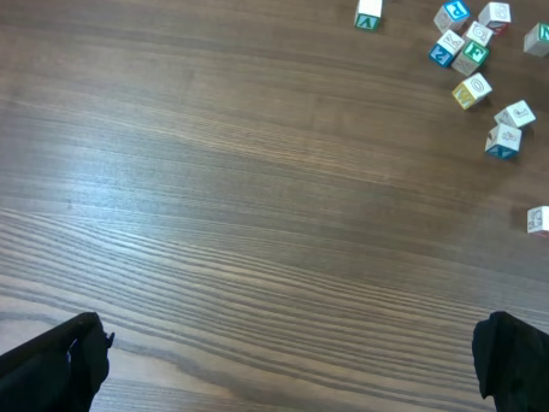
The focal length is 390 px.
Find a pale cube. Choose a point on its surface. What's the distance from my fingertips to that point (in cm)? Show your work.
Where the fingertips would meet: at (292, 334), depth: about 9.5 cm
Pale cube: at (545, 218), depth: about 46.1 cm
Ahead = object depth - fingertip depth = 46.1 - 9.5 = 36.6 cm
Right of the fingertips: about 29.7 cm
Down from the fingertips: about -0.7 cm
Distance = sqrt(ahead^2 + right^2 + down^2) = sqrt(36.6^2 + 29.7^2 + (-0.7)^2) = 47.1 cm
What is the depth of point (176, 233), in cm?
45.0
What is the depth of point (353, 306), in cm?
44.6
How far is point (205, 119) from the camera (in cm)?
49.1
